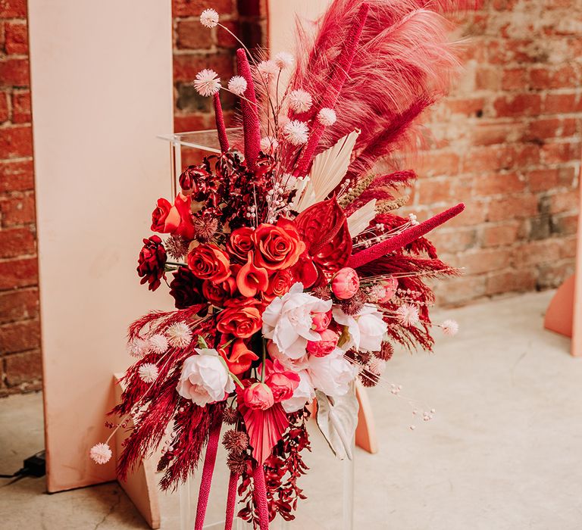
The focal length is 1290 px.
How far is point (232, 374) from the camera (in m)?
2.03
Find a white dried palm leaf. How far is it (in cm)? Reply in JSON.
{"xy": [327, 171], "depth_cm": 215.7}
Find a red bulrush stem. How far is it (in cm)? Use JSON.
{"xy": [248, 111], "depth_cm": 214.4}
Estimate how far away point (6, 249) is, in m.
3.59
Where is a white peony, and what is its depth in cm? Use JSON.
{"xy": [292, 320], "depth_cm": 202.0}
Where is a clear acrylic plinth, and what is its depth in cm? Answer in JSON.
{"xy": [309, 510], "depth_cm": 272.6}
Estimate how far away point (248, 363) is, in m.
2.07
